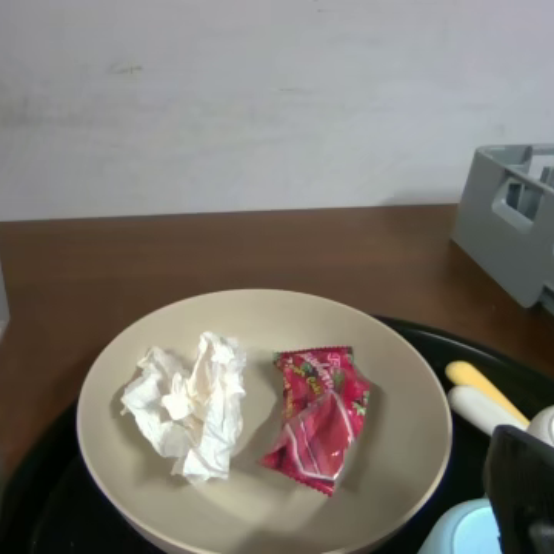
Q: If a tool must reach the red wrapper from the side facing the white tissue, is that right or left, from the camera's view?
A: left
Q: A person stands opposite the camera, facing it. Is 'reach left from the white tissue' the right advice for getting the red wrapper?
A: yes
